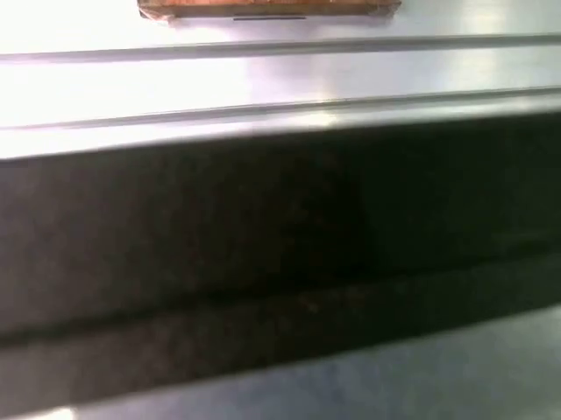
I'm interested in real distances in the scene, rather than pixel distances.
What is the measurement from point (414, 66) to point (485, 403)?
0.197 meters

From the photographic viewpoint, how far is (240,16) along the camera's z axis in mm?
204

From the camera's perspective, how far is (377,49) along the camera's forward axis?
21.8 cm

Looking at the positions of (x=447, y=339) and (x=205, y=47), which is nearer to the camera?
(x=447, y=339)

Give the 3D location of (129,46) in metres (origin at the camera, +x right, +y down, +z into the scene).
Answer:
(-0.083, -0.093, 0.191)

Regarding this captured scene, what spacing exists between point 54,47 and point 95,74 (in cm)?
2.5

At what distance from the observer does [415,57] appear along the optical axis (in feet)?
0.727

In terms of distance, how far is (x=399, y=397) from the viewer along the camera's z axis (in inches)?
6.61

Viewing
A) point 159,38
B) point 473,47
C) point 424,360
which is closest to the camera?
point 424,360

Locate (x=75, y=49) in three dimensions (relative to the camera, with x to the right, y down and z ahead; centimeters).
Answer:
(-10.9, -8.9, 18.5)

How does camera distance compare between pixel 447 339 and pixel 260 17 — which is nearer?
pixel 447 339

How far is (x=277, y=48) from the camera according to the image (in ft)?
0.679

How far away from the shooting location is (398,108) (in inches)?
8.52

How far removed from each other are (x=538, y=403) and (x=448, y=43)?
0.718 ft

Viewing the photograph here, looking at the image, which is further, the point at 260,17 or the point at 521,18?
the point at 521,18

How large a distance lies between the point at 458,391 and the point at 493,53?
21.3 centimetres

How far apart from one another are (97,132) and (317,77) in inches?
5.05

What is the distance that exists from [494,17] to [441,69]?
0.193ft

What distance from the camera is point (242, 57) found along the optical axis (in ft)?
0.664

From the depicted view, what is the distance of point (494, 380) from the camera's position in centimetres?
17.9

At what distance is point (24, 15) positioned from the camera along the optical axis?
0.600 ft

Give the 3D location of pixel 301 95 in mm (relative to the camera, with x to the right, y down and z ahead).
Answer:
(13, -70, 206)

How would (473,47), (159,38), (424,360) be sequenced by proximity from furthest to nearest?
(473,47), (159,38), (424,360)
